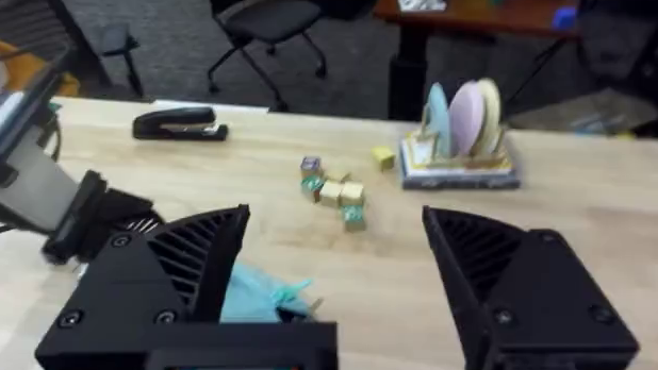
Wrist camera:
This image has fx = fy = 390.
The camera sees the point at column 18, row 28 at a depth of 290 cm.
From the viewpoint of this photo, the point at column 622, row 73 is 235 cm away.
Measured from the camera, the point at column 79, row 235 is 42 cm away.
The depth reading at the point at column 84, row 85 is 163 cm.
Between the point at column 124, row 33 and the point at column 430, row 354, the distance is 152 cm.
